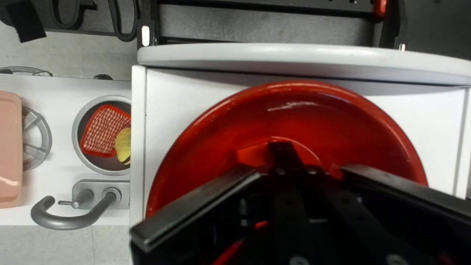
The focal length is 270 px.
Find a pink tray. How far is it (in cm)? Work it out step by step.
Position in the image: (12, 174)
Opposite edges: (11, 93), (11, 207)
Apparent span = 207 - 93 = 114 px
Physical span ≈ 21.6 cm
Depth = focal length * physical span / apparent span = 270 * 21.6 / 114 = 51.2 cm
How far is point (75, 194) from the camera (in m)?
0.538
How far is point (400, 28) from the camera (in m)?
0.281
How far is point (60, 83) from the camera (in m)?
0.528
